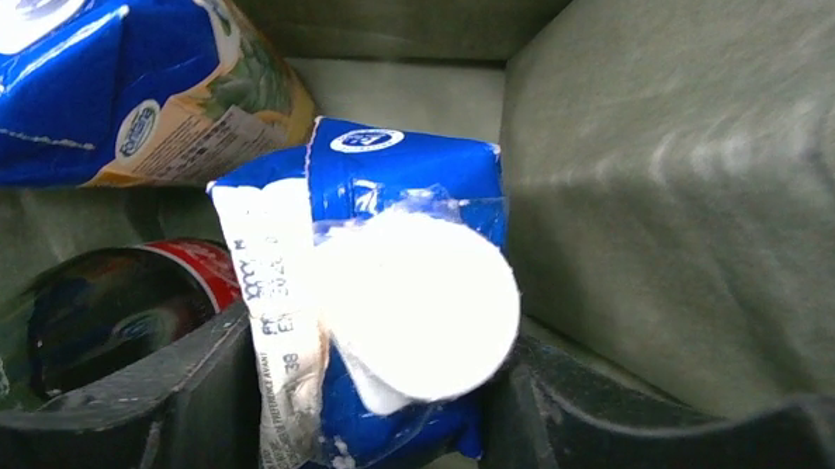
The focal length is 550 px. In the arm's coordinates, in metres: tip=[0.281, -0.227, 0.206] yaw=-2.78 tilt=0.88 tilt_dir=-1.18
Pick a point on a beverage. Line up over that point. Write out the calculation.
Beverage: pixel (406, 309)
Going straight down, the gripper lands at: (367, 306)
Error right in the picture ~ 0.009 m
Error up in the picture ~ 0.006 m
Picture right, in the arm's axes = (cos(yaw), sin(yaw)) = (cos(-2.78), sin(-2.78)) = (-0.935, -0.354)
Picture up, in the arm's axes = (-sin(yaw), cos(yaw)) = (0.354, -0.935)
Move = error right * picture right + error up * picture up = 0.009 * (-0.935, -0.354) + 0.006 * (0.354, -0.935) = (-0.006, -0.009) m
Target = tip + move = (0.281, -0.227) + (-0.006, -0.009) = (0.275, -0.236) m
Length of the move = sqrt((-0.006)**2 + (-0.009)**2) = 0.011 m
Lined up before the move (within 0.02 m)? 0.011 < 0.02, so yes
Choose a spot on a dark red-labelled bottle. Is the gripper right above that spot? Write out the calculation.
Dark red-labelled bottle: pixel (120, 319)
Going straight down, the gripper lands at: (367, 306)
Error right in the picture ~ -0.069 m
Error up in the picture ~ -0.005 m
Picture right, in the arm's axes = (cos(yaw), sin(yaw)) = (cos(-2.78), sin(-2.78)) = (-0.935, -0.354)
Picture up, in the arm's axes = (-sin(yaw), cos(yaw)) = (0.354, -0.935)
Move = error right * picture right + error up * picture up = -0.069 * (-0.935, -0.354) + (-0.005) * (0.354, -0.935) = (0.063, 0.029) m
Target = tip + move = (0.281, -0.227) + (0.063, 0.029) = (0.344, -0.198) m
Length of the move = sqrt(0.063**2 + 0.029**2) = 0.069 m
Lined up (within 0.02 m)? 0.069 >= 0.02, so no
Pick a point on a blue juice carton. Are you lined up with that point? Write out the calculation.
Blue juice carton: pixel (106, 52)
Going straight down, the gripper lands at: (367, 306)
Error right in the picture ~ -0.059 m
Error up in the picture ~ 0.060 m
Picture right, in the arm's axes = (cos(yaw), sin(yaw)) = (cos(-2.78), sin(-2.78)) = (-0.935, -0.354)
Picture up, in the arm's axes = (-sin(yaw), cos(yaw)) = (0.354, -0.935)
Move = error right * picture right + error up * picture up = -0.059 * (-0.935, -0.354) + 0.060 * (0.354, -0.935) = (0.076, -0.035) m
Target = tip + move = (0.281, -0.227) + (0.076, -0.035) = (0.357, -0.262) m
Length of the move = sqrt(0.076**2 + (-0.035)**2) = 0.084 m
Lined up (within 0.02 m)? 0.084 >= 0.02, so no
